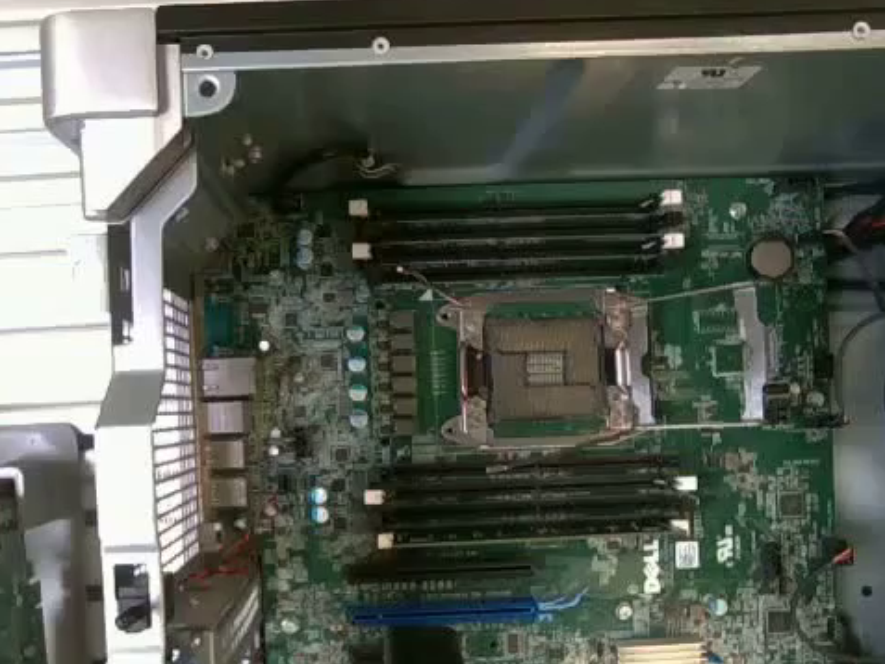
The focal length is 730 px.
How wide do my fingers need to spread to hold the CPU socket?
Looks like 86 mm.
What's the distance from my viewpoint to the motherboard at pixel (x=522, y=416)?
That's 353 mm.
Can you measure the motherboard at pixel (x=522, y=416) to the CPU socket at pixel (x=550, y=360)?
It comes to 30 mm.
